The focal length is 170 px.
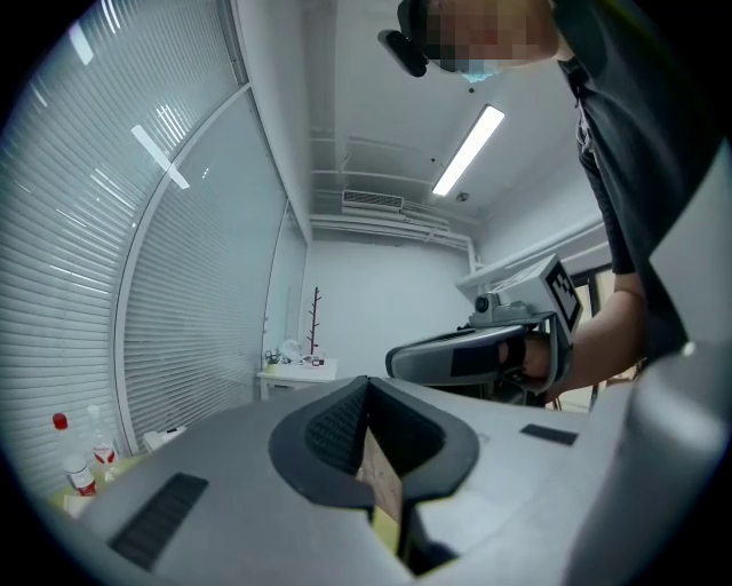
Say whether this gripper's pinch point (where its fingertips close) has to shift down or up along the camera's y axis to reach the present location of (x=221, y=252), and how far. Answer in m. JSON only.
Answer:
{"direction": "up", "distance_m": 0.256}

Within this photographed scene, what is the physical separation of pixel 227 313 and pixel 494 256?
358.1 centimetres

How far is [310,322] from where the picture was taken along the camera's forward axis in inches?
101.71

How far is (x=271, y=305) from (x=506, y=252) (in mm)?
3357

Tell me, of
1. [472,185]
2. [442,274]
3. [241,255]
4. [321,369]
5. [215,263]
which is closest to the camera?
[215,263]

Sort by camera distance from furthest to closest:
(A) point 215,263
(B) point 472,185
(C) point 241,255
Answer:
(B) point 472,185
(C) point 241,255
(A) point 215,263

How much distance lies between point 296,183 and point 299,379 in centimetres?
197.8

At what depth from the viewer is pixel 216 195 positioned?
0.626 metres

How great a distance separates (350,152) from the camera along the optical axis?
2095 mm

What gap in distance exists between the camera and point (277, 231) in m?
1.445

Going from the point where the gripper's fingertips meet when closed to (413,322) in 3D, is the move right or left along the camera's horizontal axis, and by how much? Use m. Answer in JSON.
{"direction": "right", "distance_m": 0.787}

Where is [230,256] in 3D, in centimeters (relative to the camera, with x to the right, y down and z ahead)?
(-77.8, -19.3, 83.2)

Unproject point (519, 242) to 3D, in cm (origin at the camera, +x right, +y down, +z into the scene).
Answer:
(235.4, -74.7, 209.6)

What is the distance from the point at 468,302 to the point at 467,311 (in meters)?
0.186

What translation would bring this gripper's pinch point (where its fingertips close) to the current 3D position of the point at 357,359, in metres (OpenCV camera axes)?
(-0.152, 1.034, 2.485)

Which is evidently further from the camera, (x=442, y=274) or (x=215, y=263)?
(x=442, y=274)

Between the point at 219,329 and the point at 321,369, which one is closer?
the point at 219,329

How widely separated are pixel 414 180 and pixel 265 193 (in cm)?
189.7

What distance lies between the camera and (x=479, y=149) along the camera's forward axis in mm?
1272

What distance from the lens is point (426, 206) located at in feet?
9.120

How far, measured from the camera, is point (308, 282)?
271.7cm

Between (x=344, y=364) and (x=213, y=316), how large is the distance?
84.63 inches

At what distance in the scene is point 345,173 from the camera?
2037mm

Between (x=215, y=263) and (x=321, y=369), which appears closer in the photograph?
(x=215, y=263)

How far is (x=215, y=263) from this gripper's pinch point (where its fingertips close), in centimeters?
99.9

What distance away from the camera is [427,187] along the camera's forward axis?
2555mm

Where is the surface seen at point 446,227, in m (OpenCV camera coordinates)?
(1.432, -1.137, 2.837)
